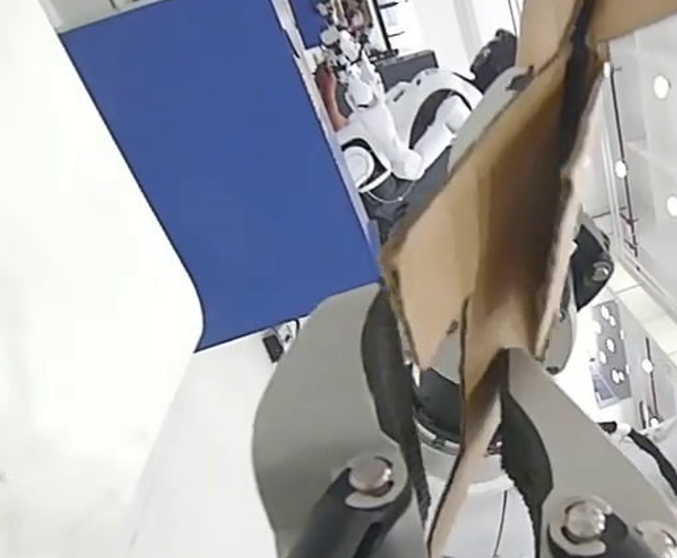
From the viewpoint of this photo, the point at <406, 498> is 0.090 metres away.
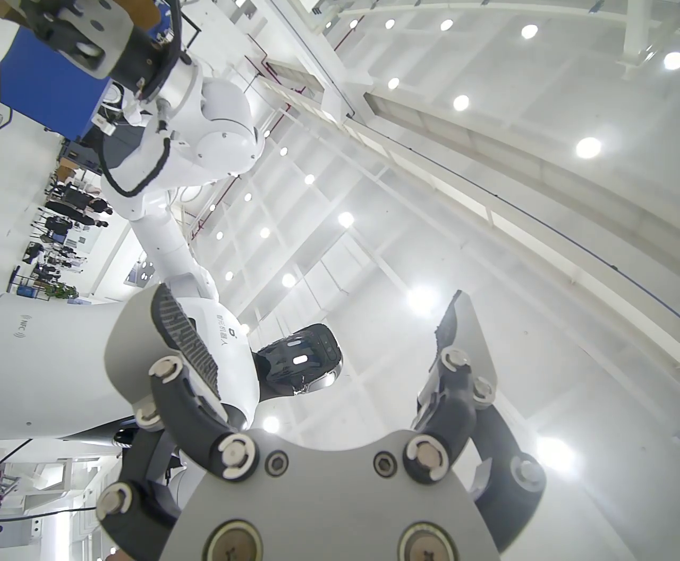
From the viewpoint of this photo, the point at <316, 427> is 4.200 metres away.
